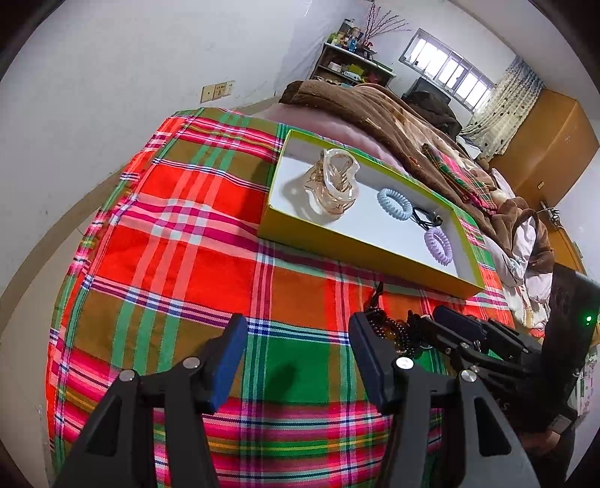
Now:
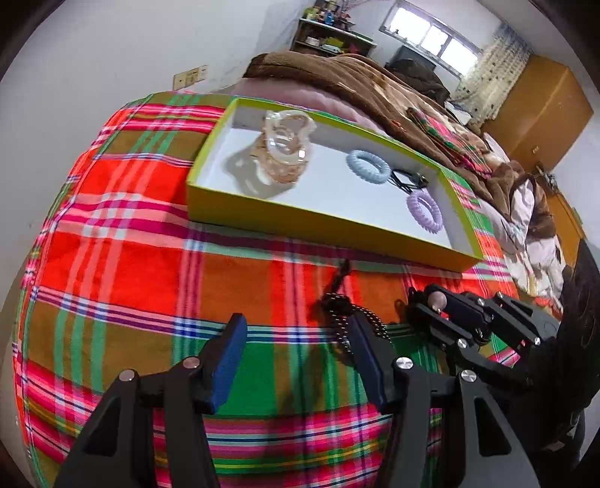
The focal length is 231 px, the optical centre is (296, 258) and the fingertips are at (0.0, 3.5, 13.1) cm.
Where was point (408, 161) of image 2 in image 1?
[426, 201]
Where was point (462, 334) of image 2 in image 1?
[464, 340]
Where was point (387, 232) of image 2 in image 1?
[410, 261]
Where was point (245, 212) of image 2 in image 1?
[308, 235]
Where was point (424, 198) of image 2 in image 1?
[438, 235]
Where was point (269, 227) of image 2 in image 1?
[323, 250]
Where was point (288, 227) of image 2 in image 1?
[337, 251]
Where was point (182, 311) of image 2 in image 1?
[255, 313]
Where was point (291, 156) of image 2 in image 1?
[344, 194]
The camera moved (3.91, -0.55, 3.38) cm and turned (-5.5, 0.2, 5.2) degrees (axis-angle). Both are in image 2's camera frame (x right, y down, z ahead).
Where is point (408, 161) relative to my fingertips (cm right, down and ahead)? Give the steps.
In image 1: (426, 201)
Lens distortion: too large to triangulate
Depth by eye ~ 25.7 cm
Right of the camera ~ 14.6 cm
Down from the camera ~ -12.6 cm
Offset = (right, down, depth) - fingertips = (14.6, -12.6, 25.7) - (0.0, 3.5, 13.1) = (14.6, -16.1, 12.6) cm
Between the fingers? no
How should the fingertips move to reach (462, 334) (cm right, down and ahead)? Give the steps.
In image 1: (464, 340)
Lens distortion: too large to triangulate
Depth by eye ~ 11.5 cm
Right of the camera ~ 10.8 cm
Down from the camera ~ 4.9 cm
Offset = (right, down, depth) - fingertips = (10.8, 4.9, 11.5) - (0.0, 3.5, 13.1) = (10.8, 1.4, -1.6) cm
Between the fingers? no
